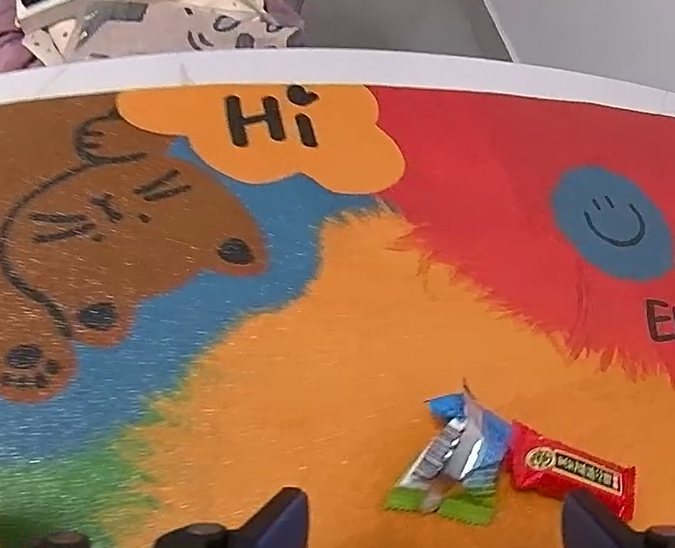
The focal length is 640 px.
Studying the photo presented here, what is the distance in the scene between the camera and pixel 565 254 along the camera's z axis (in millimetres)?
358

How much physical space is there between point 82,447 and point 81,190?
0.13 metres

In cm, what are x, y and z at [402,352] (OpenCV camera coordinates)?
(3.1, 3.7, 30.1)

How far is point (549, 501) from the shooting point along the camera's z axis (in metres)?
0.27

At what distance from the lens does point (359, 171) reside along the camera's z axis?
35.3 centimetres

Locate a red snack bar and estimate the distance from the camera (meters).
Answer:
(573, 469), 0.264 meters

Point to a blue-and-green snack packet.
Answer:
(450, 460)

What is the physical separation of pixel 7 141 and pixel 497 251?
11.13 inches

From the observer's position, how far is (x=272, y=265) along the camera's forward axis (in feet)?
1.02

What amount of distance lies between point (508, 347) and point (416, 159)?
125 mm

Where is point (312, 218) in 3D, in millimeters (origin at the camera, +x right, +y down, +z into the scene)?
(-13, -29, 329)

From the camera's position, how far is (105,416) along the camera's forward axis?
25.5 centimetres

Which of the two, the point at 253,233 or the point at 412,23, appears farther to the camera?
the point at 412,23

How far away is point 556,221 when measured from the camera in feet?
1.21

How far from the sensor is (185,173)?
12.92 inches

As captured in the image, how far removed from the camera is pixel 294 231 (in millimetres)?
324

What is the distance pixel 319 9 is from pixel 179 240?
1.47 m

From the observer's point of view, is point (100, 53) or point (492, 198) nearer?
point (492, 198)

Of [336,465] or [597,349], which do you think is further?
[597,349]
